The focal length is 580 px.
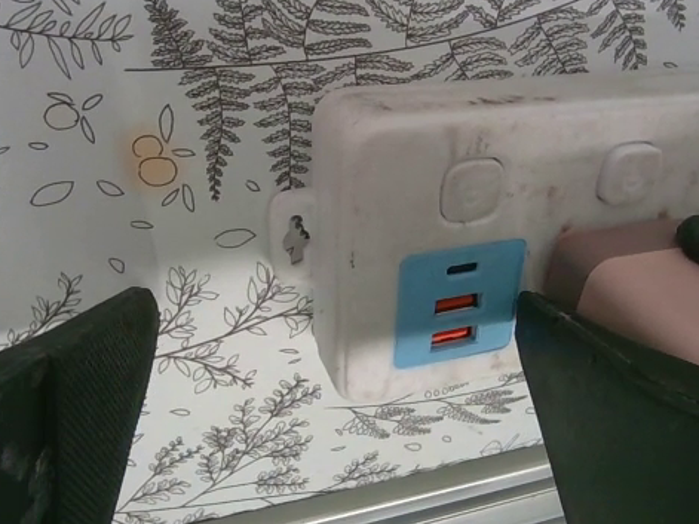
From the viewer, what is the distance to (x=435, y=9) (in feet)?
0.454

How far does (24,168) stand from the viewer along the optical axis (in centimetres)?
12.8

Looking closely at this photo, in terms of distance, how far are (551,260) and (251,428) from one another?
0.349 ft

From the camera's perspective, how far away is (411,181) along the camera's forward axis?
0.410 feet

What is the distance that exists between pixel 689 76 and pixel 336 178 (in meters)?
0.100

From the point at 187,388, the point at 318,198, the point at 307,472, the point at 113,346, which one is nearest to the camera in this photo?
the point at 113,346

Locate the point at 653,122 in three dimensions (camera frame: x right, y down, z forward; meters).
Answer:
(0.072, -0.033, 0.137)

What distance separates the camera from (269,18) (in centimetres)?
12.8

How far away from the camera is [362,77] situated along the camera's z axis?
14.1 centimetres

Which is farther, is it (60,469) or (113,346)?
(113,346)

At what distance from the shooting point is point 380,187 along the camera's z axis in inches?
4.86

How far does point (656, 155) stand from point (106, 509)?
0.147 m

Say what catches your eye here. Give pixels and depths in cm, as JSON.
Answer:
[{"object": "white power strip", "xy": [411, 190], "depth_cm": 12.6}, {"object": "blue USB panel", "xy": [459, 303], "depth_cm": 14.7}]

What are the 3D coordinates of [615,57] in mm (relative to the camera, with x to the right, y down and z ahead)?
(74, -57, 160)

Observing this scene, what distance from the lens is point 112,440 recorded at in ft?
0.393

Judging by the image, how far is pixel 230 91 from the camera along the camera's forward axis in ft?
0.438

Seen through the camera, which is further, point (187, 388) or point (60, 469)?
point (187, 388)

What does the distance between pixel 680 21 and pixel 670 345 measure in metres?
0.100
